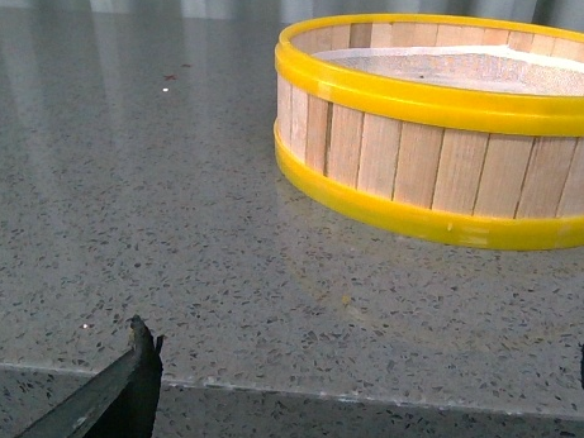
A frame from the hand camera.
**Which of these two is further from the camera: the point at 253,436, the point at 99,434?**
point at 253,436

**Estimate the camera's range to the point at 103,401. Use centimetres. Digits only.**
8

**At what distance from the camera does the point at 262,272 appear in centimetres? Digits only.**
20

